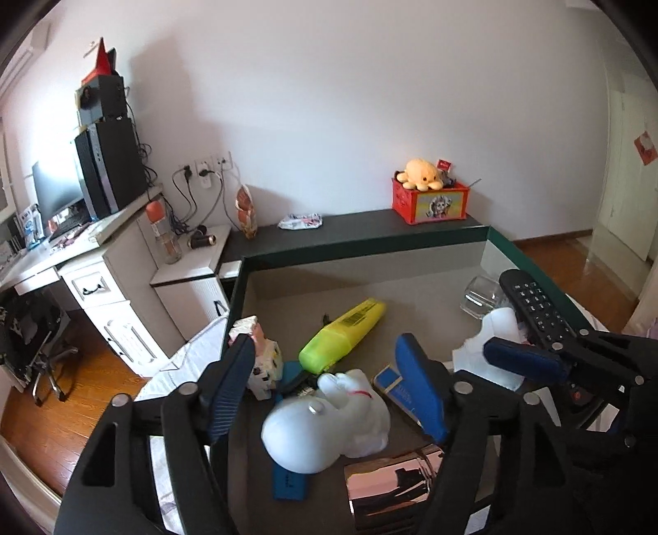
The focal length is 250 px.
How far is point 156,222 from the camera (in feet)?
2.597

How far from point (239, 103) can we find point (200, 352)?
1.033 meters

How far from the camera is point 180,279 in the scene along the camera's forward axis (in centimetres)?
83.6

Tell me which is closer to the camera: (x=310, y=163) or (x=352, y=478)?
(x=352, y=478)

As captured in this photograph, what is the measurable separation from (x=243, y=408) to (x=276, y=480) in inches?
2.21

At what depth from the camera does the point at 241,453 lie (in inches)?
4.73

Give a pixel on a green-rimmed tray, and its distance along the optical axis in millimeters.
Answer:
(362,251), 245 millimeters

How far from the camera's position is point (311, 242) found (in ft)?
3.262

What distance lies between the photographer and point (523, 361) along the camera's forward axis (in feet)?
0.324

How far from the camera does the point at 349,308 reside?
242mm

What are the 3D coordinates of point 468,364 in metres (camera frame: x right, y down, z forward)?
(0.099, 0.063, 0.143)

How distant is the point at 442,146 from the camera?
1.064 meters

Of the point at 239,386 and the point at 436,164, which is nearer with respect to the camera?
the point at 239,386

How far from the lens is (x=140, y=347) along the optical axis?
80.5cm

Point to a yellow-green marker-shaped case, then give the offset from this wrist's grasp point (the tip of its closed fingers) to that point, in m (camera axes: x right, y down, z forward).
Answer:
[341,337], offset (0.013, 0.011, 0.041)

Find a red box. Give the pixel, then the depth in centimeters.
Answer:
(430, 202), 100.2 centimeters

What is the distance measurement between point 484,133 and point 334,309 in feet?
4.646

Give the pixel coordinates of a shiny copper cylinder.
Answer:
(391, 489)

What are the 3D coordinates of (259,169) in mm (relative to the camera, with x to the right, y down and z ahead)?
(-281, -448, 1031)

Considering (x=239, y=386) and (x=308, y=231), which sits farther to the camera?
(x=308, y=231)

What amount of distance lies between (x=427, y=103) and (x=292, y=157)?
0.702 m
